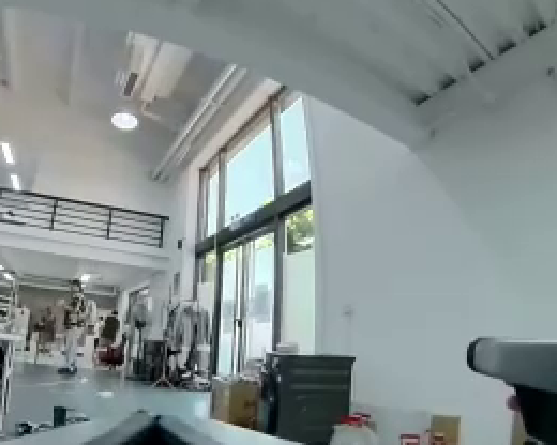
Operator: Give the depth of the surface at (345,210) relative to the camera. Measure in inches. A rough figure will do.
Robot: It's roughly 120 inches from the lens.
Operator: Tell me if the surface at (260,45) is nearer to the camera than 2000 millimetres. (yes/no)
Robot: yes
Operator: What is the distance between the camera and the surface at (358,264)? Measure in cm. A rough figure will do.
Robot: The camera is 280 centimetres from the surface at (358,264).
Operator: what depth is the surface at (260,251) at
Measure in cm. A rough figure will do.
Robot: Somewhere near 453 centimetres.
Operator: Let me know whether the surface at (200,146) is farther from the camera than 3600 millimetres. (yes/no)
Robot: yes
